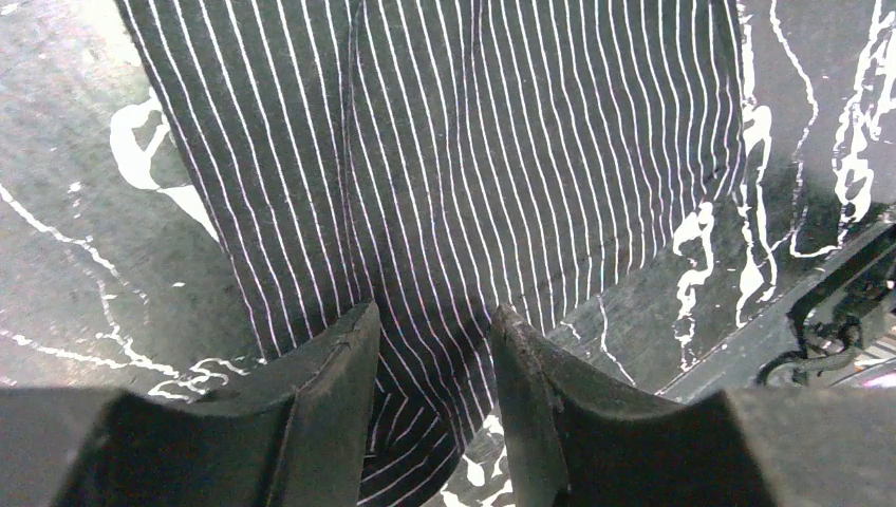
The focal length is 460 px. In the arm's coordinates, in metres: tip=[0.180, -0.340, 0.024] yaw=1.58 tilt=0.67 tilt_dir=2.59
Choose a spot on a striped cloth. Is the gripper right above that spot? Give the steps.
Striped cloth: at (455, 153)
Going straight down, the gripper lands at: (421, 300)
Error right in the picture ≈ 0.012 m
Error up in the picture ≈ 0.050 m
Picture right, in the arm's axes = (cos(yaw), sin(yaw)) = (cos(1.58), sin(1.58)) = (-0.009, 1.000)
Picture up, in the arm's axes = (-sin(yaw), cos(yaw)) = (-1.000, -0.009)
Move = error right × picture right + error up × picture up = 0.012 × (-0.009, 1.000) + 0.050 × (-1.000, -0.009) = (-0.050, 0.012) m
New position = tip + move = (0.180, -0.340) + (-0.050, 0.012) = (0.130, -0.328) m
Length of the move = √((-0.050)² + 0.012²) = 0.051 m
Lined up (within 0.02 m)? 0.051 ≥ 0.02, so no
